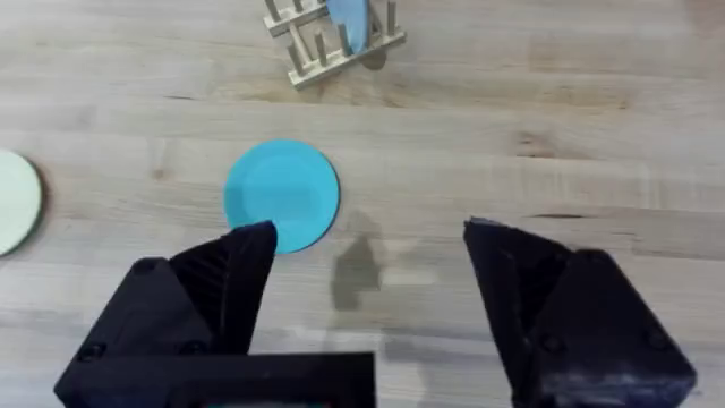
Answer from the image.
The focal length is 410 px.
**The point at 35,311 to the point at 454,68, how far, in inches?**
About 19.2 in.

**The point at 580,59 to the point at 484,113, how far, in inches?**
About 4.6 in.

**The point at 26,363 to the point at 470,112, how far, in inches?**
About 19.7 in.

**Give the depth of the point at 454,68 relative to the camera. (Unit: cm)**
43.3 cm or so.

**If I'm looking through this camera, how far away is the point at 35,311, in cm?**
Depth: 40.9 cm.

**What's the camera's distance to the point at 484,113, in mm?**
Roughly 423 mm from the viewpoint.

